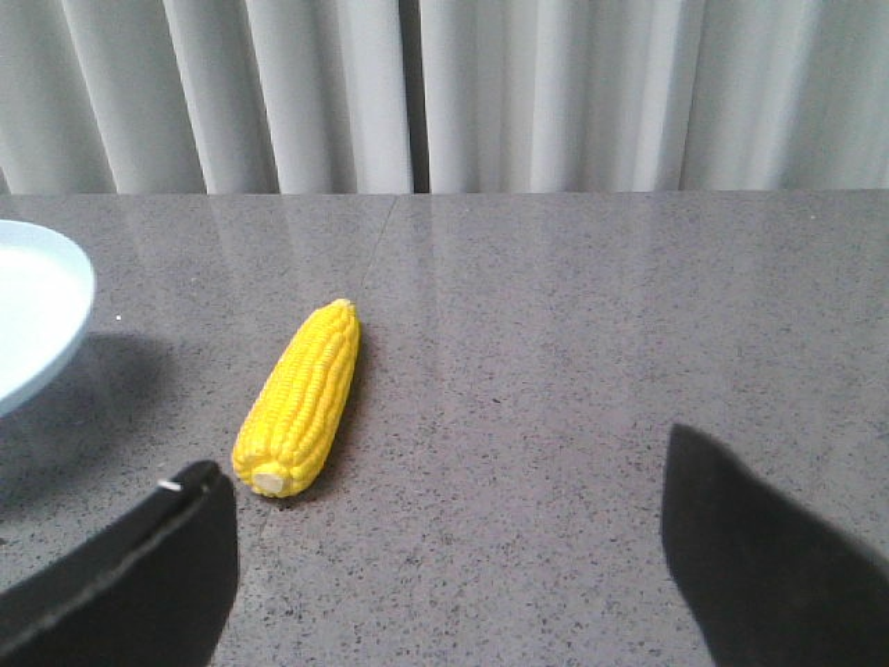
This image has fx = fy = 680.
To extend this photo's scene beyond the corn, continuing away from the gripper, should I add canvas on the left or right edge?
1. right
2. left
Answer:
2.
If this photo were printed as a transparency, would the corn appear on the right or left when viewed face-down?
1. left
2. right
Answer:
2.
